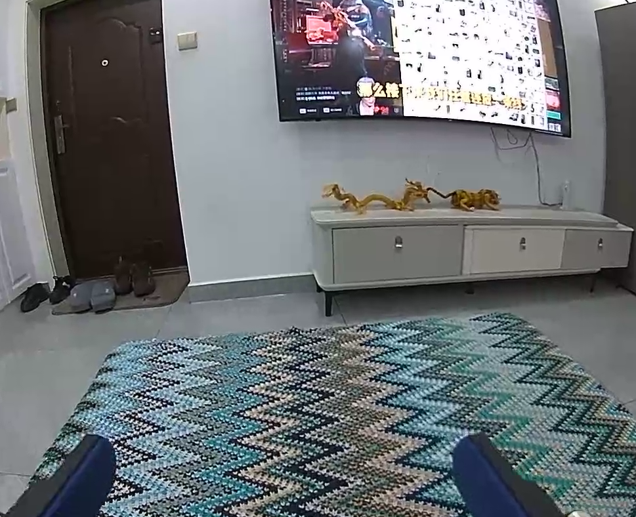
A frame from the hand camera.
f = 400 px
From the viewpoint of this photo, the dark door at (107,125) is 2.094 m away.
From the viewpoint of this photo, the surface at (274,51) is 1.542 m away.
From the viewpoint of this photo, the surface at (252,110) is 1.662 m away.
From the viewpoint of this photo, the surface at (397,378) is 0.412 m away.
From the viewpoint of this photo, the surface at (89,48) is 1.943 m away.
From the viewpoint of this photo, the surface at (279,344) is 0.492 m away.
